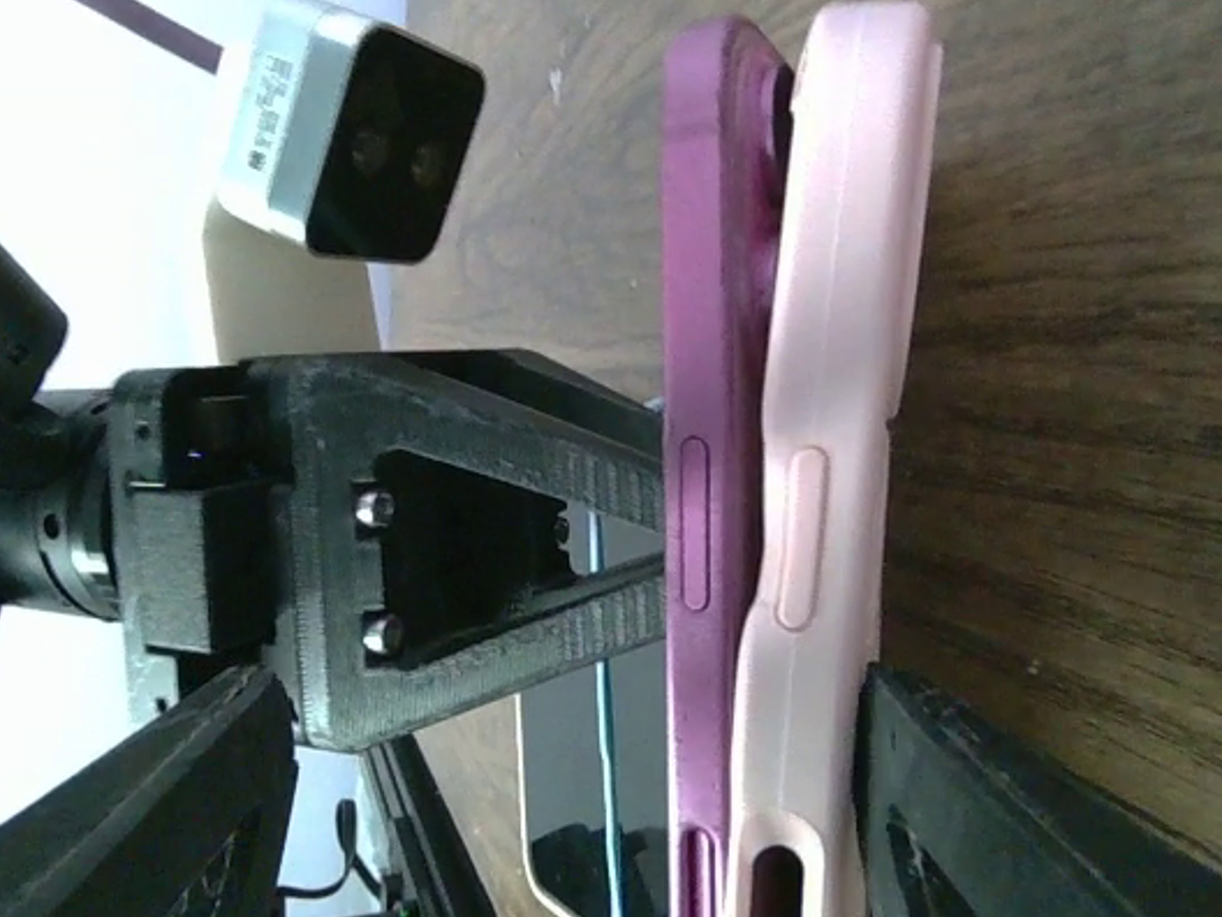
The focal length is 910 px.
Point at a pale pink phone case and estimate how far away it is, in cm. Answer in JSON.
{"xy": [873, 59], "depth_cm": 8.7}
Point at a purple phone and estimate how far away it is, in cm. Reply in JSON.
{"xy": [725, 147], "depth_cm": 9.1}
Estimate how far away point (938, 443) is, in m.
0.145
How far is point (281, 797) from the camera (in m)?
0.093
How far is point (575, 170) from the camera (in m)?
0.309
